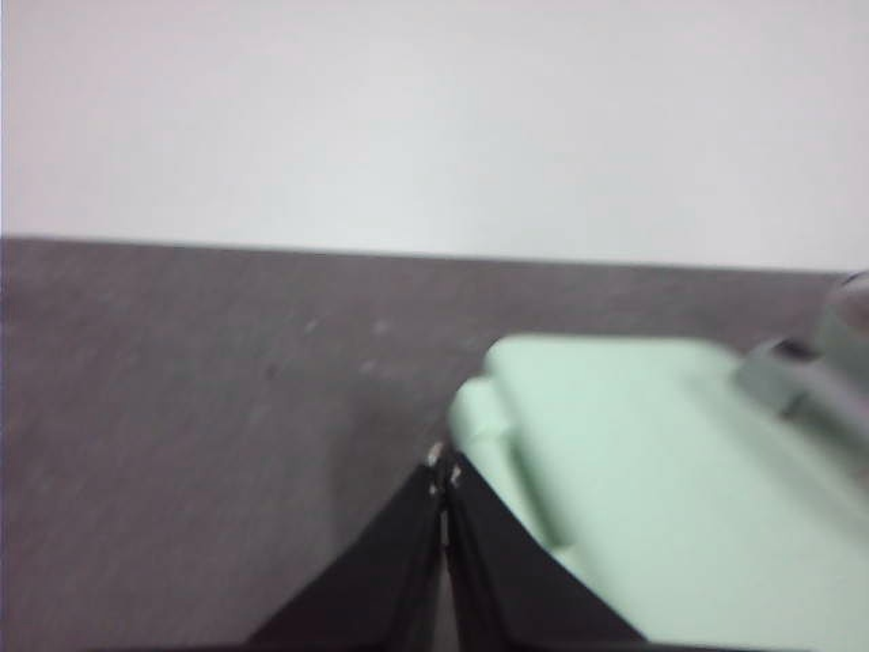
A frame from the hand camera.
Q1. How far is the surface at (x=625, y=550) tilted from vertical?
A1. Approx. 86°

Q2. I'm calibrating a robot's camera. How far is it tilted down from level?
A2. Approx. 27°

